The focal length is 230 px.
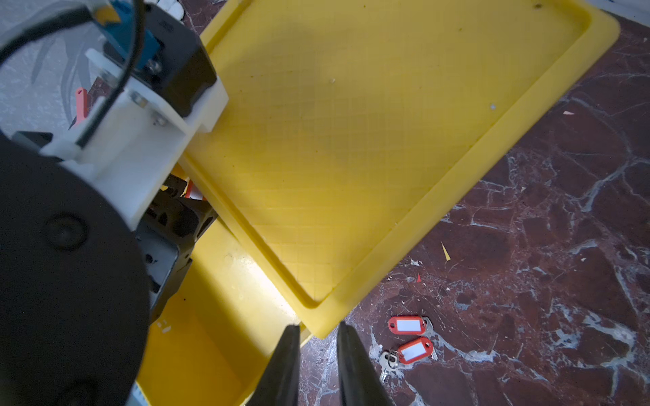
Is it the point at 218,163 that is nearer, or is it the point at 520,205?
the point at 218,163

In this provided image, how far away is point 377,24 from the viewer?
0.432 ft

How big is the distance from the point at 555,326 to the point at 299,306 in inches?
14.09

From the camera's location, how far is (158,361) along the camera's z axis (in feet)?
0.597

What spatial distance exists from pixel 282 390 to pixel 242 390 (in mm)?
190

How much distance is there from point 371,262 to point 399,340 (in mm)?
265

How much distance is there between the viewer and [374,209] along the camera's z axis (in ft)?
0.407

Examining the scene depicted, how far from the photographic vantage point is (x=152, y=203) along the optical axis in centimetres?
12.7

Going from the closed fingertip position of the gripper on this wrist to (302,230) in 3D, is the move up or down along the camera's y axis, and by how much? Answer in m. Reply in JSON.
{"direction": "up", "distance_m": 0.037}

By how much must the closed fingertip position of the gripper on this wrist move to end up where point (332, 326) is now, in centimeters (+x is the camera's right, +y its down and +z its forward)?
(0.7, 1.0, 2.6)

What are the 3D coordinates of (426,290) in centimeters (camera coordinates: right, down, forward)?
(15.1, 11.2, 31.7)

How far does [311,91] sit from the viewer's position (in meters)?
0.137

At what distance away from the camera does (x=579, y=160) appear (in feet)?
0.957

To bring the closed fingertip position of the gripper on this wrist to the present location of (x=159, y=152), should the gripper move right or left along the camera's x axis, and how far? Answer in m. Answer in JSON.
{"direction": "left", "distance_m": 0.071}

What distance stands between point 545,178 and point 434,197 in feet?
0.997

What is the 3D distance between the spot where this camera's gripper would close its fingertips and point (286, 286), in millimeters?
37

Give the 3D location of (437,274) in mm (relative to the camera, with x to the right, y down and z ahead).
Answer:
(166, 91, 316)

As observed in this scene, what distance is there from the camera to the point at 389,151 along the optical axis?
0.410ft

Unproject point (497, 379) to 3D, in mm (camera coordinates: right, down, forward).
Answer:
(231, 209, 292)

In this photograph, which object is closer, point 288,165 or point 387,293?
point 288,165

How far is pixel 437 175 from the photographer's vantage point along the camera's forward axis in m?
0.119

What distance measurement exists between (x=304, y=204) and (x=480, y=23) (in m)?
0.129

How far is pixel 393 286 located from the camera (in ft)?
1.071

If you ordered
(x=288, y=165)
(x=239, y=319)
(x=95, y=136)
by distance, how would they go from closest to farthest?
(x=95, y=136) < (x=288, y=165) < (x=239, y=319)

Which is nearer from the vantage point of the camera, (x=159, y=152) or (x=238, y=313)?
(x=159, y=152)

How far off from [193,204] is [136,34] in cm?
8.8

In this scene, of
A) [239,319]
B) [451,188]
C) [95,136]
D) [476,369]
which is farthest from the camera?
[476,369]
